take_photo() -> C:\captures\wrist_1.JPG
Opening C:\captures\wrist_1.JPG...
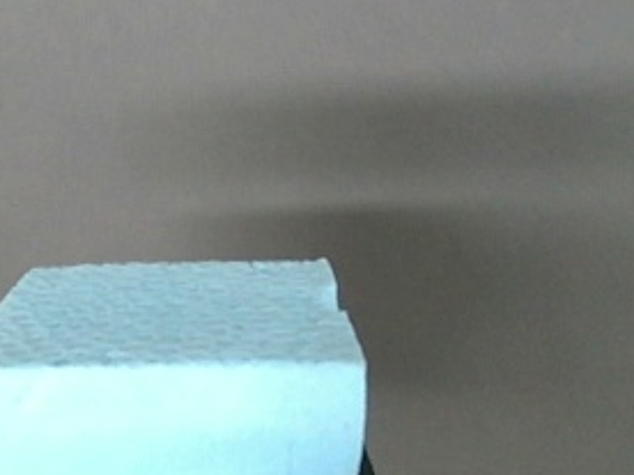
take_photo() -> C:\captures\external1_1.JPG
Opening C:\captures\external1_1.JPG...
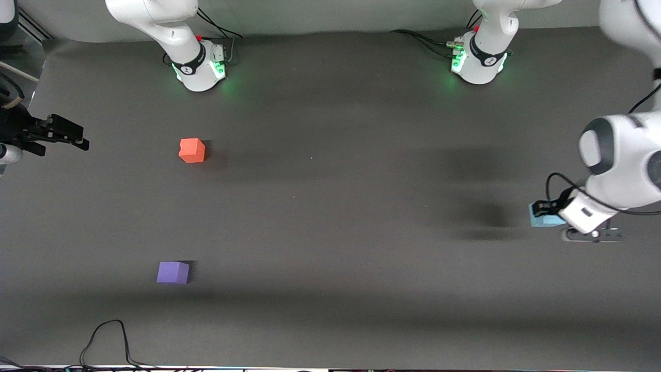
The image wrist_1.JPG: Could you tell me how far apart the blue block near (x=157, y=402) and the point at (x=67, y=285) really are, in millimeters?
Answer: 42 mm
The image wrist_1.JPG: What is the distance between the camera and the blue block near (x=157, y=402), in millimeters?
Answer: 115 mm
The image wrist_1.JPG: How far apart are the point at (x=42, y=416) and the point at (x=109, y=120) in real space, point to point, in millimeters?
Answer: 209 mm
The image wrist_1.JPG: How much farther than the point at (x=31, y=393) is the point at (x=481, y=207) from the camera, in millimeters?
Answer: 216 mm
